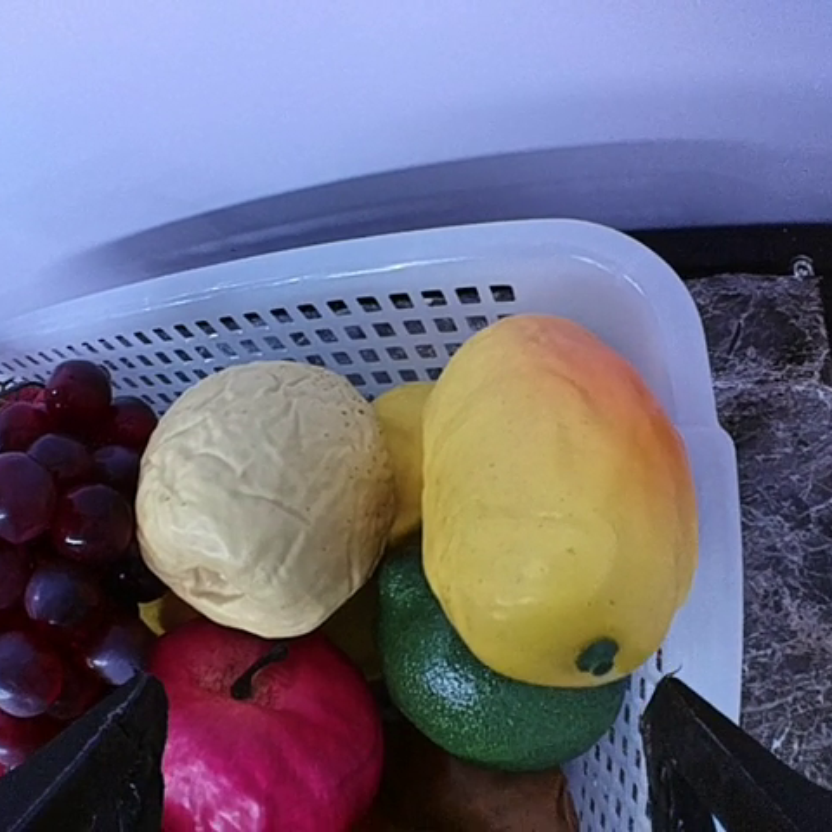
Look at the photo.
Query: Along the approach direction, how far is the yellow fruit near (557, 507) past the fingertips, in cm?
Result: 1.1 cm
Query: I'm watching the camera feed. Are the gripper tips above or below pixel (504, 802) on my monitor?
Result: above
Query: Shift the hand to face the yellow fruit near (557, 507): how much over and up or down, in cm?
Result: 2.2 cm right, 3.8 cm up
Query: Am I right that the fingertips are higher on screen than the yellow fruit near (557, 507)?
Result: no
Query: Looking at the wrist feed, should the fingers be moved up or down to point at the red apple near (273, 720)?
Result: down
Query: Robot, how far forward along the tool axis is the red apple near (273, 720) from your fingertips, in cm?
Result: 2.2 cm
